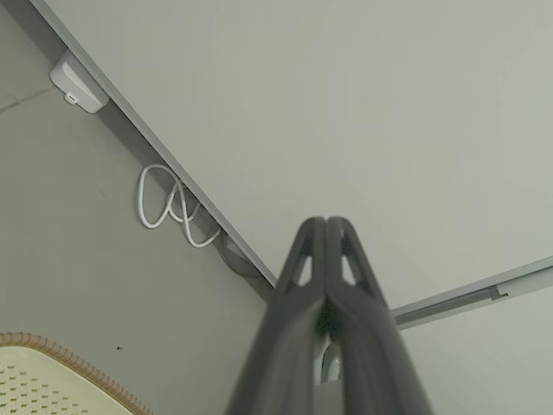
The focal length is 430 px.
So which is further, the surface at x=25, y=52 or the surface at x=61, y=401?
Of the two, the surface at x=25, y=52 and the surface at x=61, y=401, the farther is the surface at x=25, y=52.
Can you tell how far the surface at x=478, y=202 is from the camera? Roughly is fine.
The surface at x=478, y=202 has a depth from the camera of 73 centimetres.
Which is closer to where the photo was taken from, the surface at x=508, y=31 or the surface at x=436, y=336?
Checking the surface at x=508, y=31 against the surface at x=436, y=336, the one with less depth is the surface at x=508, y=31.
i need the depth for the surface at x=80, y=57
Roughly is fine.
In camera coordinates, the surface at x=80, y=57 has a depth of 72 centimetres.
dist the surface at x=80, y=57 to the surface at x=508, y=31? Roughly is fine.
A straight line from the surface at x=80, y=57 to the surface at x=508, y=31 would be 67 centimetres long.
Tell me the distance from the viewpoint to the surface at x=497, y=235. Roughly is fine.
From the lens, the surface at x=497, y=235 is about 76 centimetres away.
